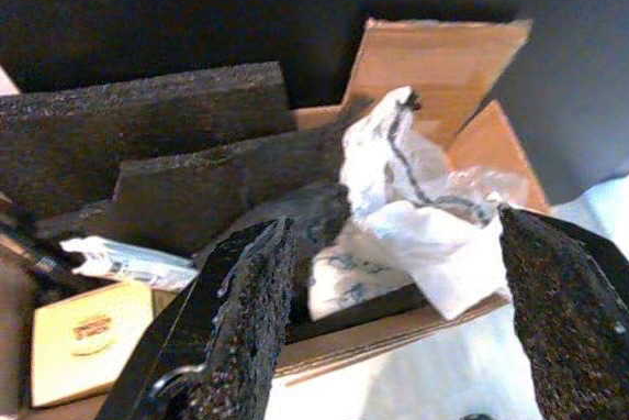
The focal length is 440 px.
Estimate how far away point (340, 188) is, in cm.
38.2
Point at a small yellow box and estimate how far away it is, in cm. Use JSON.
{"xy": [86, 333], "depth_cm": 35.0}
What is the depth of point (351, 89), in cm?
36.5
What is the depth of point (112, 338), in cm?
34.8
